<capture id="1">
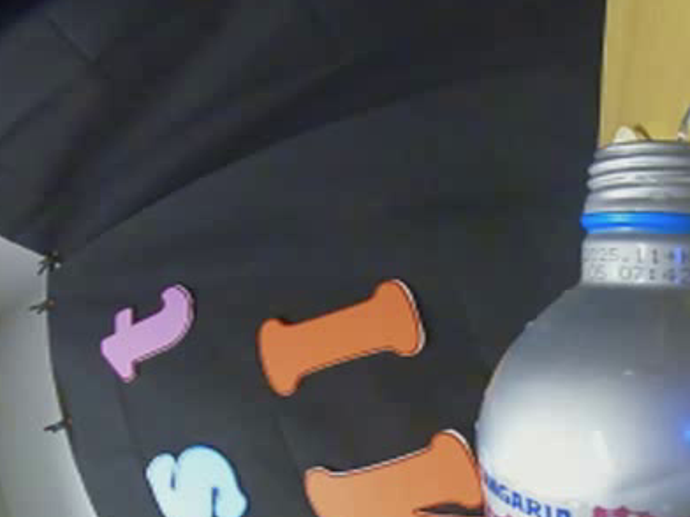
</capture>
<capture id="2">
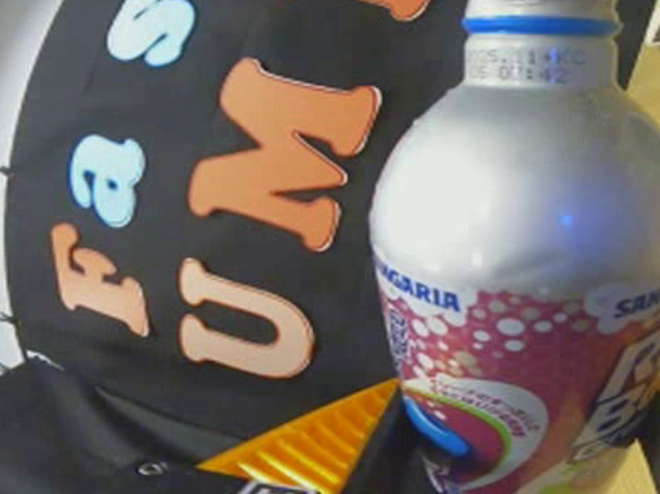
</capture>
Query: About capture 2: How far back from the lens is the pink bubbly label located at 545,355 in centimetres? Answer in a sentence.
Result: Looking through the camera, the pink bubbly label located at 545,355 is about 8.2 cm away.
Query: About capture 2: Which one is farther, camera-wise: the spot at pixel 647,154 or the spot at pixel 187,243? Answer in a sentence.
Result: Between the spot at pixel 647,154 and the spot at pixel 187,243, the greater distance from the camera belongs to the spot at pixel 187,243.
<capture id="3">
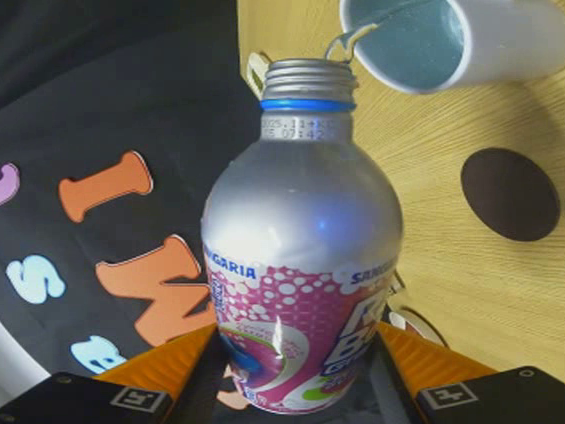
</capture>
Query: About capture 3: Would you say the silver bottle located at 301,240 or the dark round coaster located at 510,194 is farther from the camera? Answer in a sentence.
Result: Comparing the silver bottle located at 301,240 with the dark round coaster located at 510,194, the object at greater depth is the dark round coaster.
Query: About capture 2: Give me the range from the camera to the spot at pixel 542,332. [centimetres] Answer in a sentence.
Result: The distance between the lens and the spot at pixel 542,332 is 7.9 cm.
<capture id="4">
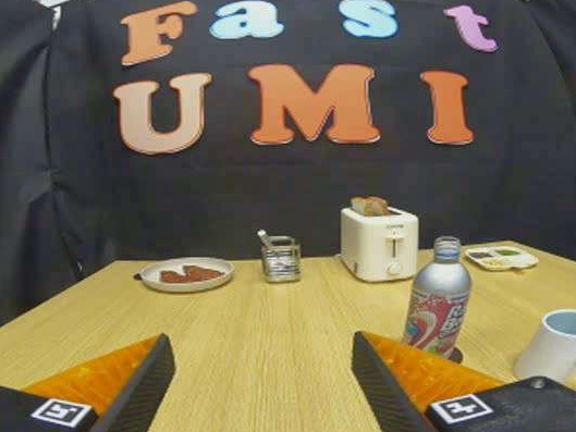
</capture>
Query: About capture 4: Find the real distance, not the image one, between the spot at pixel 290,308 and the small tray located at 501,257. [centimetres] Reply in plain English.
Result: Straight-line distance, the spot at pixel 290,308 to the small tray located at 501,257: 50.8 cm.
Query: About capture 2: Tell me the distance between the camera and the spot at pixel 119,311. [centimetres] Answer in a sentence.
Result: The distance between the lens and the spot at pixel 119,311 is 94.8 cm.
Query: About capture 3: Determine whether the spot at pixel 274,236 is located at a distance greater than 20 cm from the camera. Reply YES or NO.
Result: NO
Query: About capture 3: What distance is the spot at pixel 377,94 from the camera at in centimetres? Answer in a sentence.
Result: The scene depth at the spot at pixel 377,94 is 24.7 cm.
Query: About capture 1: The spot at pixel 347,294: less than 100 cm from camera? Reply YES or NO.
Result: YES
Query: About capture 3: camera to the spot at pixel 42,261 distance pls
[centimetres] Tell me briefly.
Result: The spot at pixel 42,261 sits 61.0 cm from the camera.
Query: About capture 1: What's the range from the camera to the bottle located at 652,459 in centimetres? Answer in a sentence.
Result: The camera is separated from the bottle located at 652,459 by 6.5 cm.
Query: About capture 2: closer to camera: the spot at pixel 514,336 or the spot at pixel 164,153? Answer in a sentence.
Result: Depth-wise, of the spot at pixel 514,336 and the spot at pixel 164,153, the nearer is the spot at pixel 514,336.
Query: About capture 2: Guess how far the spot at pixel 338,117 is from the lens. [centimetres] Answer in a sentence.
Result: From where the picture was taken, the spot at pixel 338,117 is about 72.5 cm away.
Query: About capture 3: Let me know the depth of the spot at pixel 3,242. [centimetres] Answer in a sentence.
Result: The estimated depth of the spot at pixel 3,242 from the camera is 58.3 cm.
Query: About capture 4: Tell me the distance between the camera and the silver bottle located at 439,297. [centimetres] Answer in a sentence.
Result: By my estimate, the silver bottle located at 439,297 is 32.5 cm from the camera.
